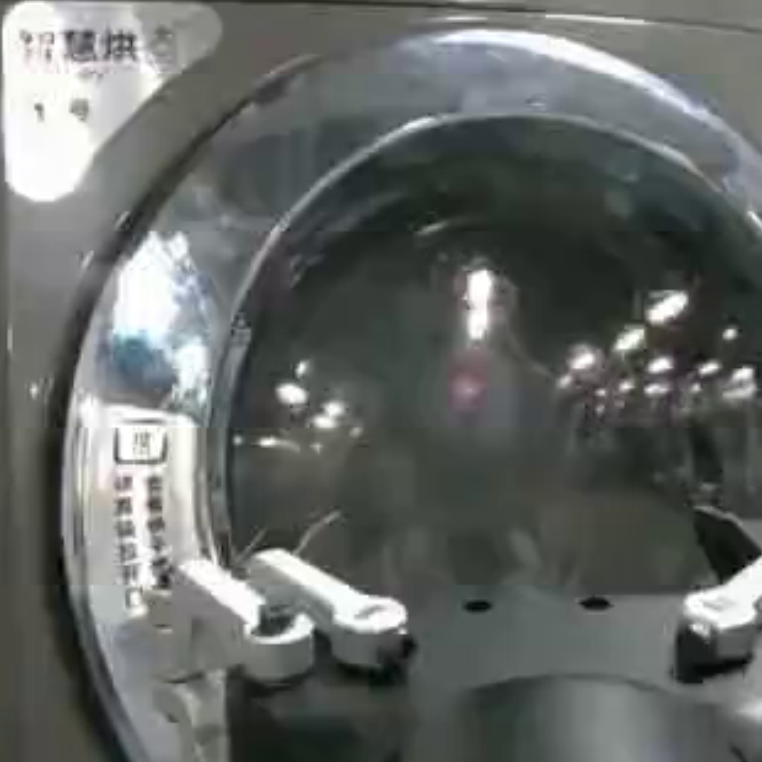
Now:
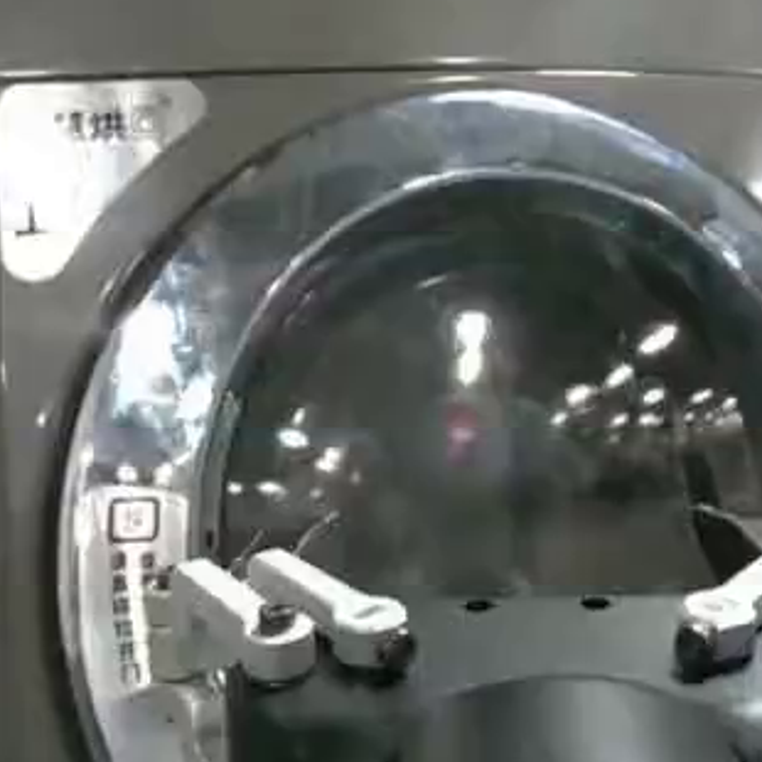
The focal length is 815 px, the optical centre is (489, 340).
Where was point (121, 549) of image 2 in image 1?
[127, 471]
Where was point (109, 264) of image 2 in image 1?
[115, 193]
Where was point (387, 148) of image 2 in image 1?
[403, 85]
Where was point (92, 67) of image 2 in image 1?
out of view
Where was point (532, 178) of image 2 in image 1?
[551, 120]
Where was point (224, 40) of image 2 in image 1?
out of view
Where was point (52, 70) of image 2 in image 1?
out of view
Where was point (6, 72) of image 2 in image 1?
out of view
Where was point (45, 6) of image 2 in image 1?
out of view
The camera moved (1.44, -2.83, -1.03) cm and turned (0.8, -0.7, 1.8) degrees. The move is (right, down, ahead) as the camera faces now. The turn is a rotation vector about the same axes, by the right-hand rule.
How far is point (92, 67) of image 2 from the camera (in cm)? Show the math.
In image 1: out of view, so can't triangulate
Estimated depth: about 48.8 cm
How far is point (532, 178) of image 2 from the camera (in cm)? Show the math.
In image 1: (551, 120)
Lens distortion: small
Corrected for the turn = (551, 120) rotated by (-0.8, 0.7, -1.8) degrees = (554, 130)
Disparity in y = 130 - 178 = -48 px
Pixels from centre = 130 - 340 = -210 px
Depth = (focal length * move down - pixels from centre * move ahead) / disparity = (815 * (-2.83) - (-210) * (-1.03)) / (-48) = (-2306.45 - 216.3) / (-48) = -2522.75 / (-48) = 52.6 cm
